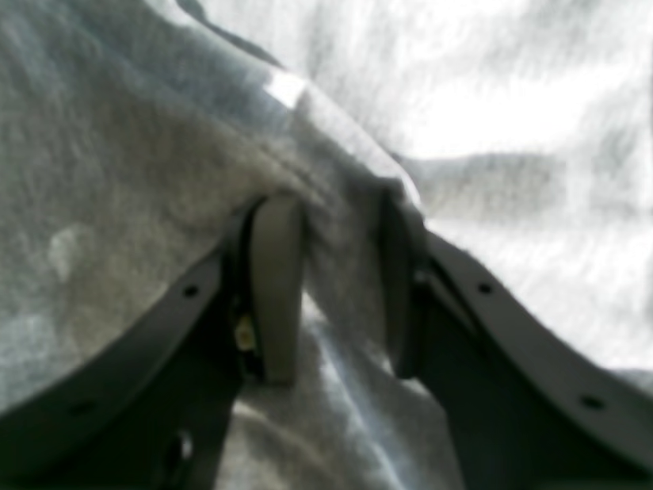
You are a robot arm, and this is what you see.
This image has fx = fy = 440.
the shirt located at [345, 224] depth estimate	105 millimeters
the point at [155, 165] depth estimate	109 millimeters
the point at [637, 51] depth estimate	109 millimeters
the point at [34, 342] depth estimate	112 millimeters
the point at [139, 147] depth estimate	109 millimeters
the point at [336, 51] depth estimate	113 millimeters
